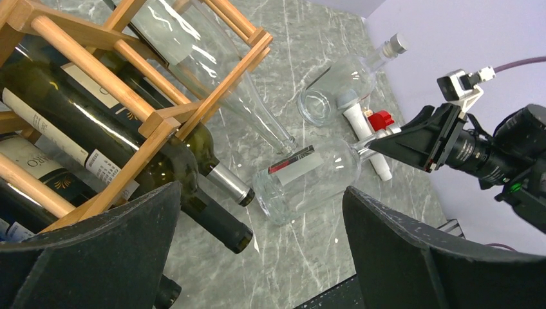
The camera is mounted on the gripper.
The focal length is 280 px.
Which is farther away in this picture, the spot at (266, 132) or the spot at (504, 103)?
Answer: the spot at (504, 103)
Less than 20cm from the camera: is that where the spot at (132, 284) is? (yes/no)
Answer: yes
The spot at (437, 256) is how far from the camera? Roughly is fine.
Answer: 6cm
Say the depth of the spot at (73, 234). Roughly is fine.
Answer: 8cm
